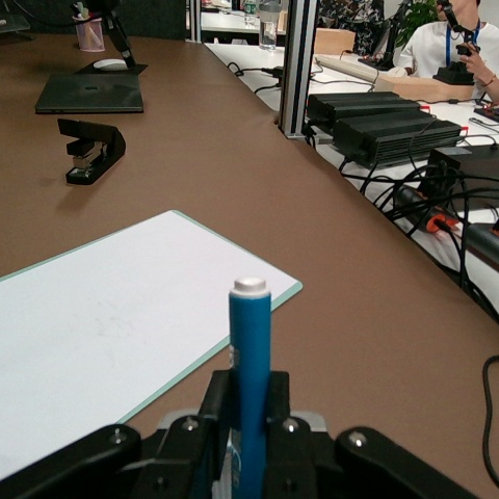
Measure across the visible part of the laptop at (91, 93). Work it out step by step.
Real span ≈ 21.5 cm
Endpoints: (42, 93), (140, 93)
Span in pixels = 140 - 42 = 98 px
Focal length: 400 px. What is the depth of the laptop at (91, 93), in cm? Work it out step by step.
Depth = focal length · real span / span in pixels = 400 · 21.5 / 98 = 87.8 cm
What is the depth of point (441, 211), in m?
0.559
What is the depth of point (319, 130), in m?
0.901
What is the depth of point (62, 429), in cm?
27.5
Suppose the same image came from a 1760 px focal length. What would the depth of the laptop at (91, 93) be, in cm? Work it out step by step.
Depth = focal length · real span / span in pixels = 1760 · 21.5 / 98 = 386.1 cm
